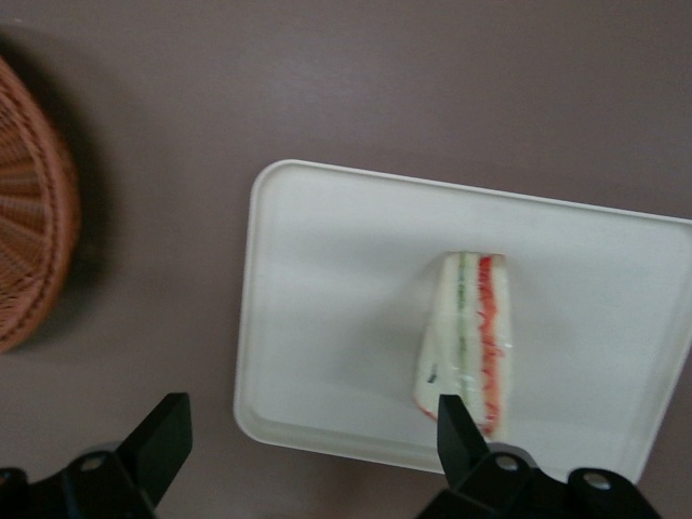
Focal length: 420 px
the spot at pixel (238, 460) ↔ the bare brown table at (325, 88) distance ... 360mm
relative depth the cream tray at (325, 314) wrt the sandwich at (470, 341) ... 64mm
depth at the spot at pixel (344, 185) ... 346mm
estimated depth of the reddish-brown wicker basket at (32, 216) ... 357mm
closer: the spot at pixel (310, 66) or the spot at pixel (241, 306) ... the spot at pixel (310, 66)
